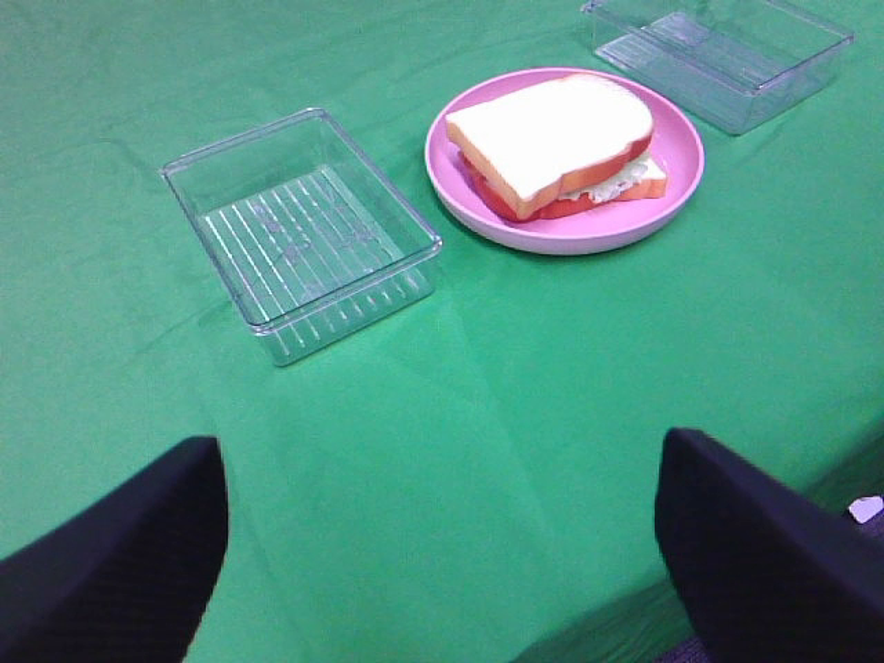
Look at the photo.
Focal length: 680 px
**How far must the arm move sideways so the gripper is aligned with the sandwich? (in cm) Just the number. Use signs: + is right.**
9.0

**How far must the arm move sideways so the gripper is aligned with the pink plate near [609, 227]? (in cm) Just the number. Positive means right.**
13.1

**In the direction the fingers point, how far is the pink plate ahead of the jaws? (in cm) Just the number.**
38.5

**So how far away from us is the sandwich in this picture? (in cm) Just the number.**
49.9

